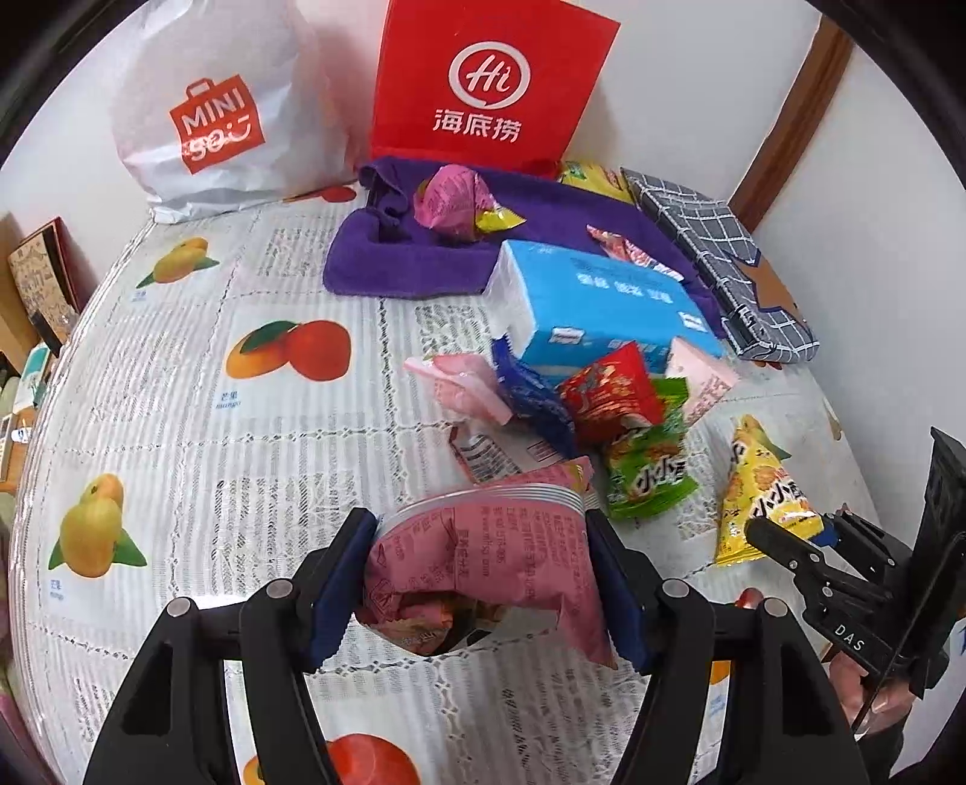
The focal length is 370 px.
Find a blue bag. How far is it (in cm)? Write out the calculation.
Pixel: (532, 393)
Opposite edges: (516, 415), (550, 383)
Apparent size = sqrt((550 - 516)^2 + (415 - 383)^2) = 47 px
Physical size ≈ 2.2 cm
Distance = focal length * physical size / apparent size = 370 * 2.2 / 47 = 17.3 cm
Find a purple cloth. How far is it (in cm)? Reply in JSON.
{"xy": [399, 266], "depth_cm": 23.2}
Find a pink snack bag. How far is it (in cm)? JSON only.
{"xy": [483, 562], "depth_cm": 8.8}
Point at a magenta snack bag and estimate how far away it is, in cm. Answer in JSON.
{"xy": [453, 200], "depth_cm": 25.3}
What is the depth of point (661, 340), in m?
0.206
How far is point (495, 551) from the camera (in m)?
0.089
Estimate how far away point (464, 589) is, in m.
0.086
